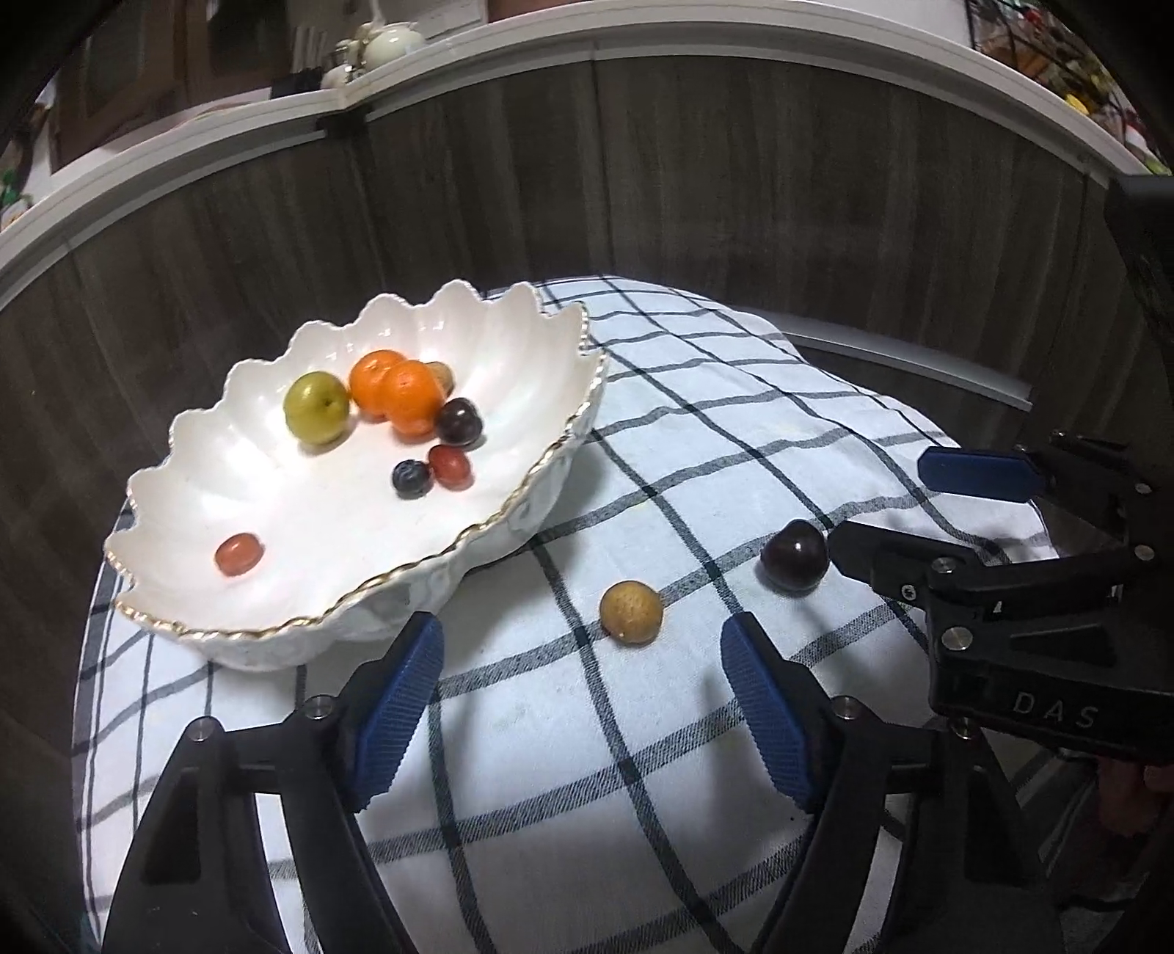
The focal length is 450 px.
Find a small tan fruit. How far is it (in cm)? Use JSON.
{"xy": [629, 607], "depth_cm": 15.1}
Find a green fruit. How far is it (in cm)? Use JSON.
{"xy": [315, 405], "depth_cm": 24.3}
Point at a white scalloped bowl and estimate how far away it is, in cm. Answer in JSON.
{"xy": [356, 558], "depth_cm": 19.5}
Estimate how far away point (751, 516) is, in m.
0.195
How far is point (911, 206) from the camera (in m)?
0.298
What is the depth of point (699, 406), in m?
0.258
